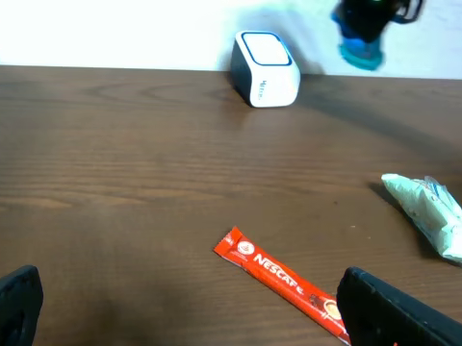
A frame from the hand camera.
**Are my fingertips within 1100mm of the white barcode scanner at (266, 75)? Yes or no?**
Yes

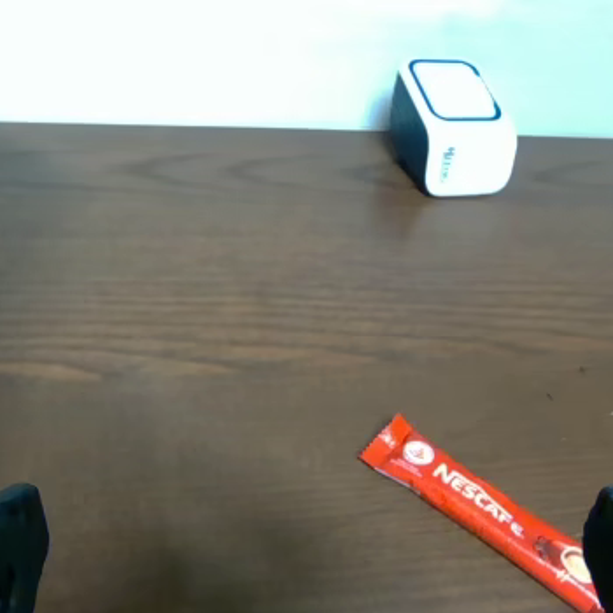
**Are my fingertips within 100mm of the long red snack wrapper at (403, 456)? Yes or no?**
No

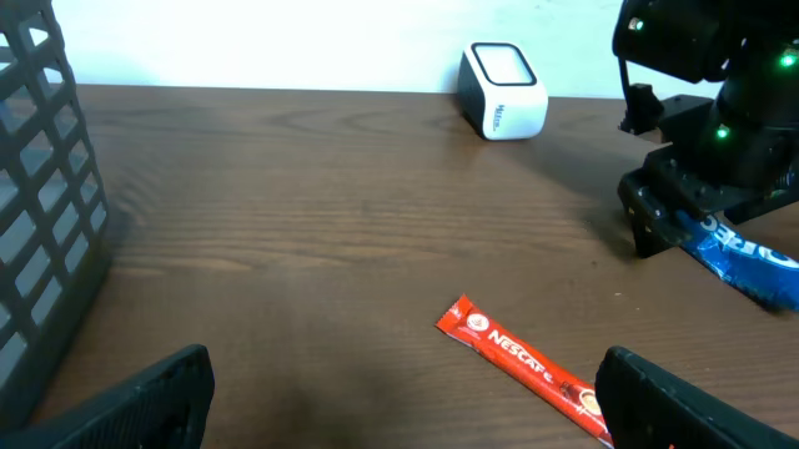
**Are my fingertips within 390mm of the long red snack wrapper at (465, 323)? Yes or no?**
Yes

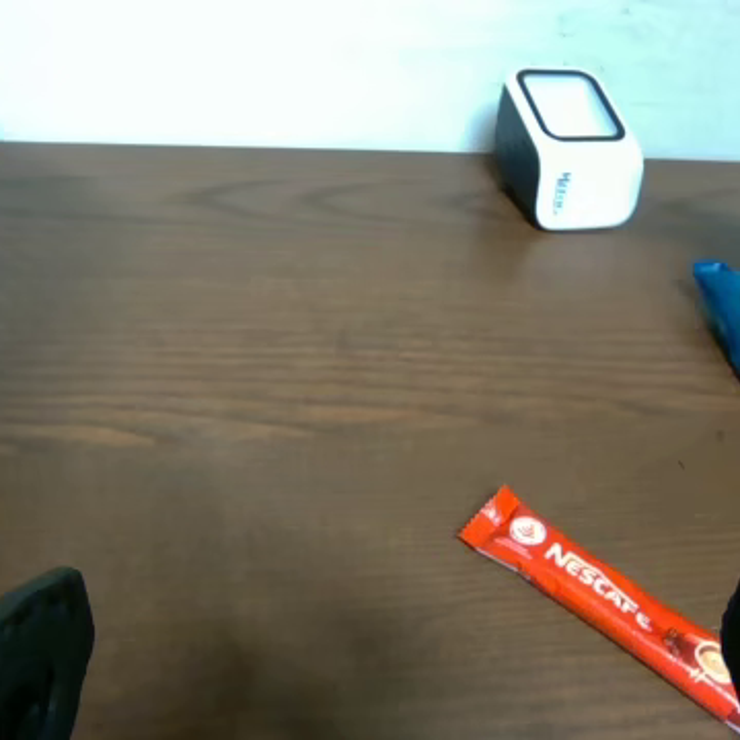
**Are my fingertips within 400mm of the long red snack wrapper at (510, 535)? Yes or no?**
Yes

